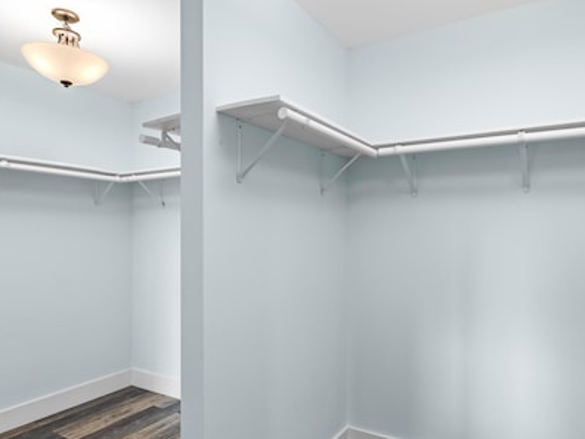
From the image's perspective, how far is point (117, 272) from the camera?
3419 millimetres

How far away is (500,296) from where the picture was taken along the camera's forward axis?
1.89 meters

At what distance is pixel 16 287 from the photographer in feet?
9.17

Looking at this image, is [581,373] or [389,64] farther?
[389,64]

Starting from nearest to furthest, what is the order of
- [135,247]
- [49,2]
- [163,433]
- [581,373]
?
[581,373] → [49,2] → [163,433] → [135,247]

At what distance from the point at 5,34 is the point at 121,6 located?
2.76 feet

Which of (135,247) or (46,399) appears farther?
(135,247)

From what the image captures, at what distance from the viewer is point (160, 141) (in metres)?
1.84

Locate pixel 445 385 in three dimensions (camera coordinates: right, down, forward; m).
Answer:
(0.83, 0.89, 2.01)

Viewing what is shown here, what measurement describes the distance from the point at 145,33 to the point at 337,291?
1.85 metres

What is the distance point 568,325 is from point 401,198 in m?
1.02

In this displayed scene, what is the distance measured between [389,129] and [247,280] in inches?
50.0

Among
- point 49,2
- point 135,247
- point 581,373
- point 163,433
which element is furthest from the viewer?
point 135,247

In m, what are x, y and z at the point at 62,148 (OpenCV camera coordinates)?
(-1.75, -0.53, 3.15)

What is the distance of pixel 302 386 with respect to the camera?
75.9 inches

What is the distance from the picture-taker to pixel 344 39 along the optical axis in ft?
7.67

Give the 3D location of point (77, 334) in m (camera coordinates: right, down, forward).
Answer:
(-1.66, 0.91, 3.12)

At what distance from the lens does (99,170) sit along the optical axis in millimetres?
2932

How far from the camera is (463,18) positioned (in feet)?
6.79

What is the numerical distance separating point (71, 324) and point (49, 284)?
0.36 meters

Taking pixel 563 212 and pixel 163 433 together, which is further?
pixel 163 433

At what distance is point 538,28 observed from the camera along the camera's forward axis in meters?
1.89

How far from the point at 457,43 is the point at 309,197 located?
1147mm
